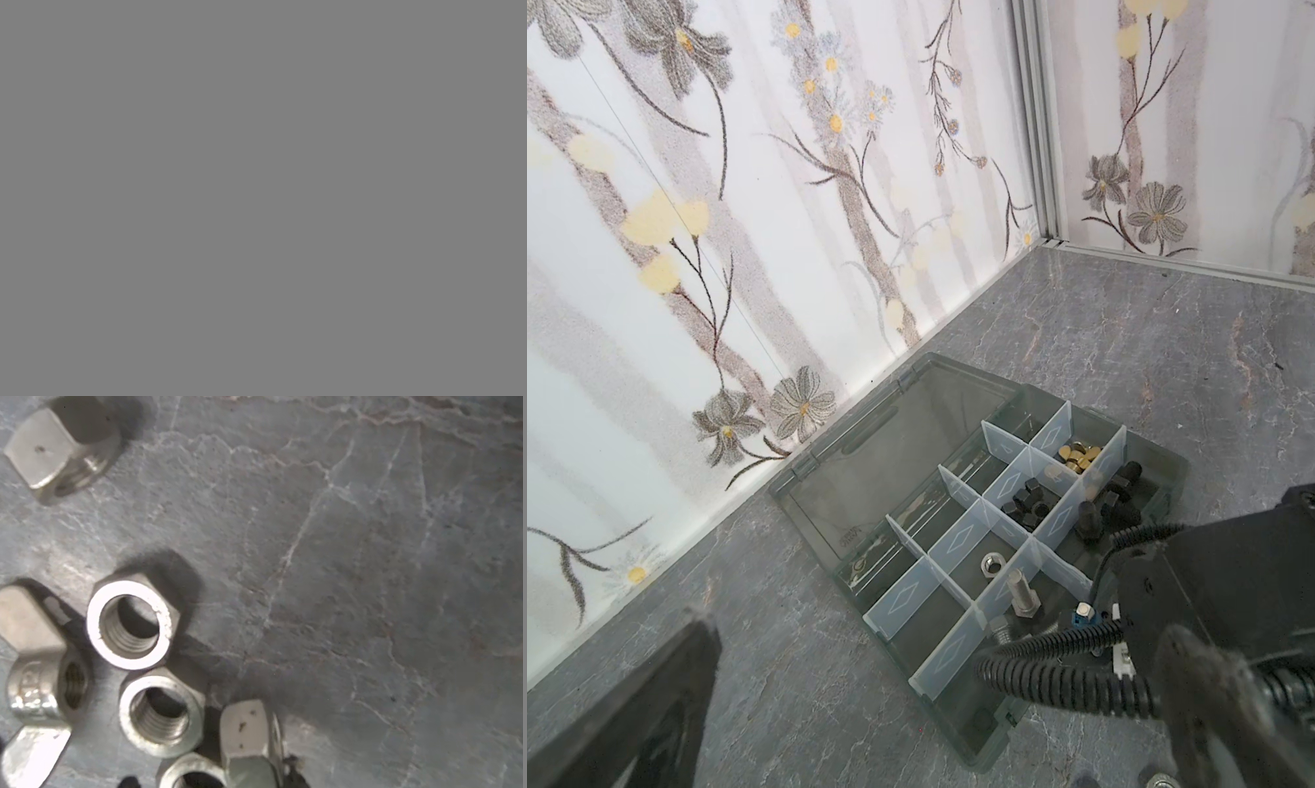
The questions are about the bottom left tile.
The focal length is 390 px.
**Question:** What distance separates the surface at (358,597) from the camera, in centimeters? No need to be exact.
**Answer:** Approximately 11 cm.

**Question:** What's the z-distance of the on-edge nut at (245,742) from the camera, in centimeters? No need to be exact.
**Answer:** Approximately 10 cm.

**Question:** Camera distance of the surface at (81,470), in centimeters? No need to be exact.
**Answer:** Approximately 9 cm.

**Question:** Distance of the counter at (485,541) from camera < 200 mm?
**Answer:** Yes.

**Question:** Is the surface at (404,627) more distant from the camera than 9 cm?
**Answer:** Yes.

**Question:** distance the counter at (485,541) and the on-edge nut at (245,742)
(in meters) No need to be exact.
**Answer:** Approximately 0.07 m.

